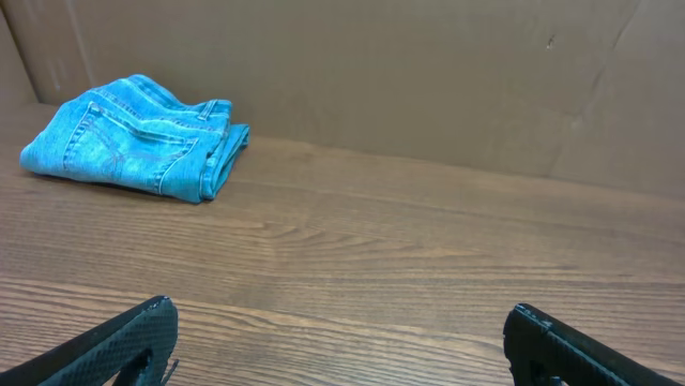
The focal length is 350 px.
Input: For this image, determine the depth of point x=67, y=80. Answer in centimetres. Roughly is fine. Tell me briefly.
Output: The range from the camera to point x=67, y=80 is 59 cm.
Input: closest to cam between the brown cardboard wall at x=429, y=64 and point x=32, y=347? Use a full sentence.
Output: Comparing the brown cardboard wall at x=429, y=64 with point x=32, y=347, the nearer to the camera is point x=32, y=347.
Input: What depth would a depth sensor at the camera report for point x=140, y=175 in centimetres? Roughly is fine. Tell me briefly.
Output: The depth of point x=140, y=175 is 39 cm.
